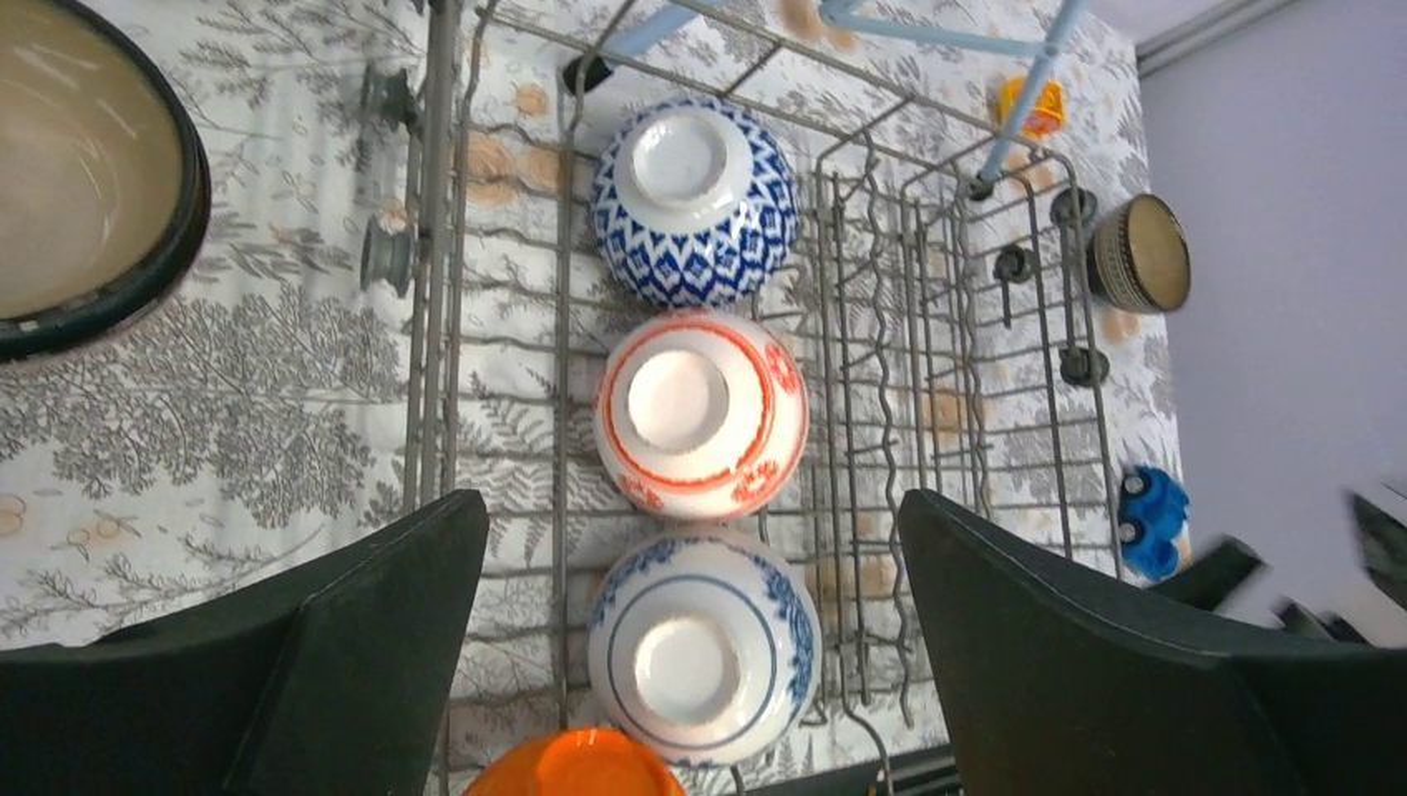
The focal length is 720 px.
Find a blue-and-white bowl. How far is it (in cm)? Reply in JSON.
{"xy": [696, 181], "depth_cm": 33.9}
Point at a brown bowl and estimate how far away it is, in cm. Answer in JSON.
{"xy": [105, 169], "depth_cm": 23.3}
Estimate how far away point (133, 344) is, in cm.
28.6
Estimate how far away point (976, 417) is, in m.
0.565
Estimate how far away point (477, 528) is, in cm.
14.2
